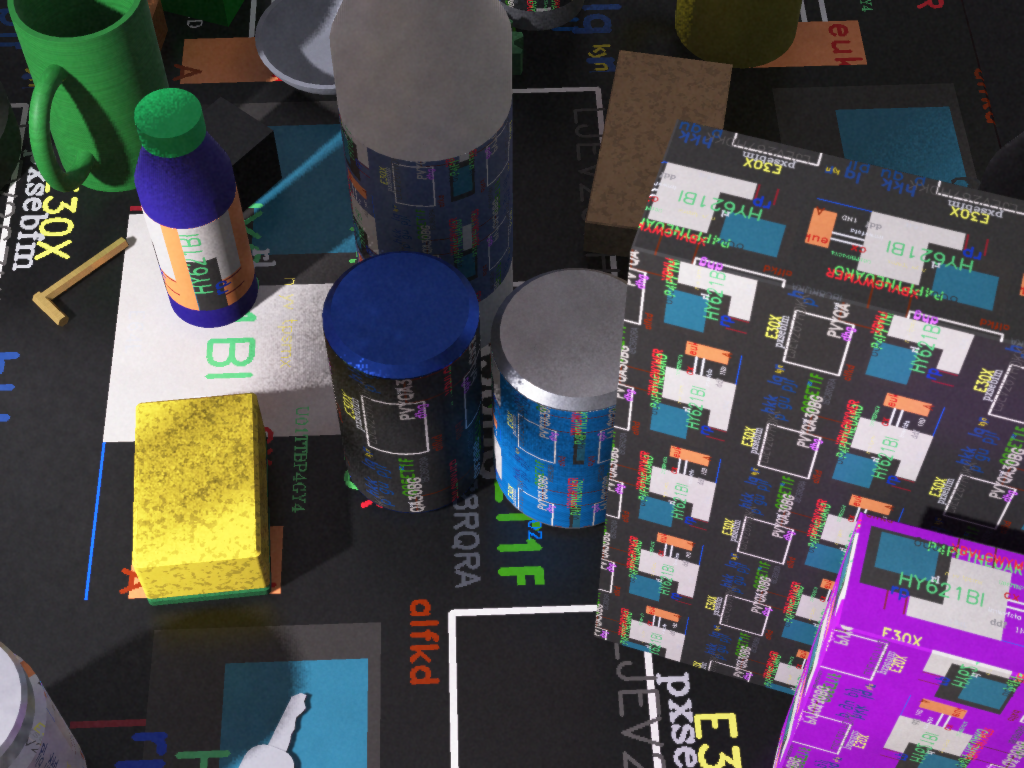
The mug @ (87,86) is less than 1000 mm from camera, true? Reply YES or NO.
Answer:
YES
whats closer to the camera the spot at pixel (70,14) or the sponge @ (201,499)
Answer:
the sponge @ (201,499)
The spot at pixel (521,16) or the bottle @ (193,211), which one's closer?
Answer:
the bottle @ (193,211)
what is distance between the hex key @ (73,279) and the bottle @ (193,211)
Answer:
120 mm
